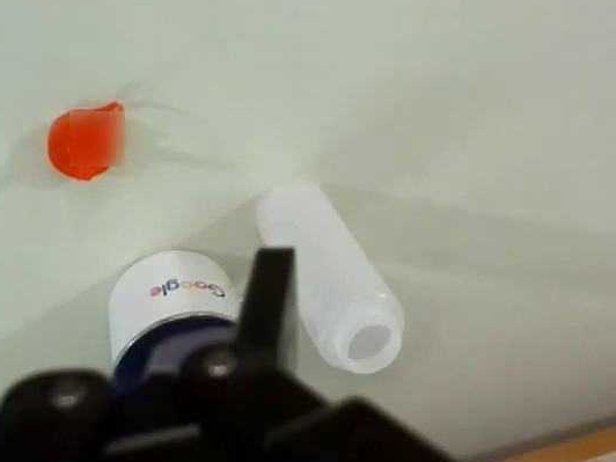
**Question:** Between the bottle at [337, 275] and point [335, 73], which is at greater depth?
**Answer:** point [335, 73]

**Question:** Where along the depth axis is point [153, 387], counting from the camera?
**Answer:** 122 mm

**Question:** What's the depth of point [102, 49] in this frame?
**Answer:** 511 mm

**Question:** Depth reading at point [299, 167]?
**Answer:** 589 mm

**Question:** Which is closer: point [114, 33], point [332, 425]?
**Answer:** point [332, 425]

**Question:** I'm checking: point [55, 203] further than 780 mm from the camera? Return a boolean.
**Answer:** false

